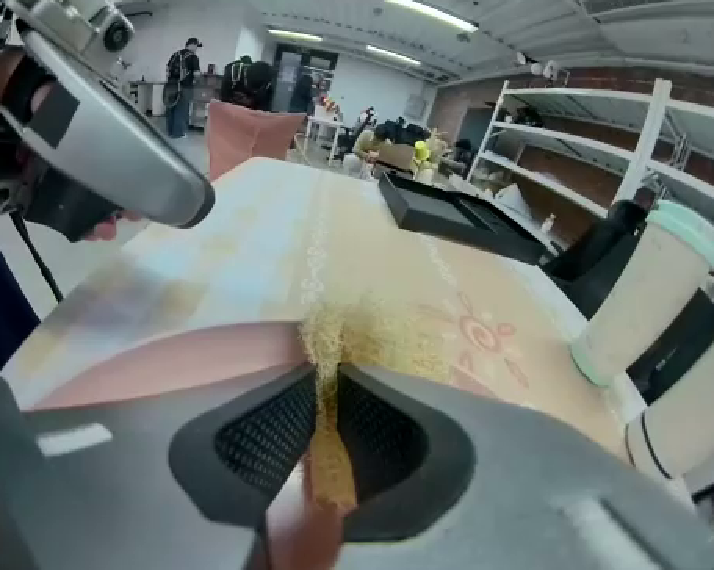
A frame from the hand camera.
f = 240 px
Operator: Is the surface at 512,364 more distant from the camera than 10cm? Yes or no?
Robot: Yes.
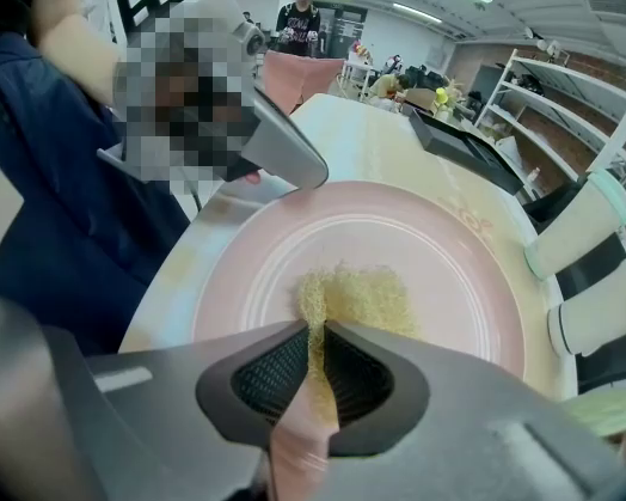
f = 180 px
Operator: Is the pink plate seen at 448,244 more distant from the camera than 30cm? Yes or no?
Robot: No.
